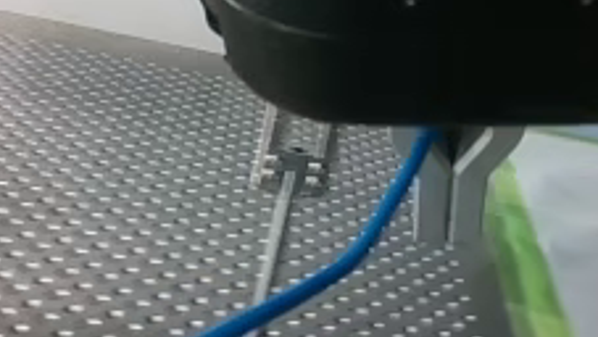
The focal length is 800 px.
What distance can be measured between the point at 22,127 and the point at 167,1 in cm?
68.8

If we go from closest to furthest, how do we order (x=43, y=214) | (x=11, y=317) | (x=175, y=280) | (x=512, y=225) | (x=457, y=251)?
(x=11, y=317) → (x=175, y=280) → (x=43, y=214) → (x=457, y=251) → (x=512, y=225)

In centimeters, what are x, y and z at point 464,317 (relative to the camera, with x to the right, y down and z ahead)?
(10.0, 9.0, 47.6)

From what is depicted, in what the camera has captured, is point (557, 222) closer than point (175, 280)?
No

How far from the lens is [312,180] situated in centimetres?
35.2

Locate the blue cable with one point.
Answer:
[341, 261]

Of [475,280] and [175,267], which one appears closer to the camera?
[175,267]

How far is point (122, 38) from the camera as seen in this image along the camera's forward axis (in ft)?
2.59

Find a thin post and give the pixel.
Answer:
(277, 227)

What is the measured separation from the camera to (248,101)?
0.71m

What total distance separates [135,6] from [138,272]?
0.85 metres

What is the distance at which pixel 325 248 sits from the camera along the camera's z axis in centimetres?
51.6

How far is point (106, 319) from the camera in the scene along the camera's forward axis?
41.6 centimetres

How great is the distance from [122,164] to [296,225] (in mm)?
128

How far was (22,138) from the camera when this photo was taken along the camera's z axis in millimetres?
572

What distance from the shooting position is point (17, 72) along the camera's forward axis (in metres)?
0.67

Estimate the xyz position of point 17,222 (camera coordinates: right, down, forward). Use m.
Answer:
(-0.160, 0.031, 0.480)

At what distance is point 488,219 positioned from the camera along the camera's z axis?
0.60 metres

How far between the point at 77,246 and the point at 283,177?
0.17 m
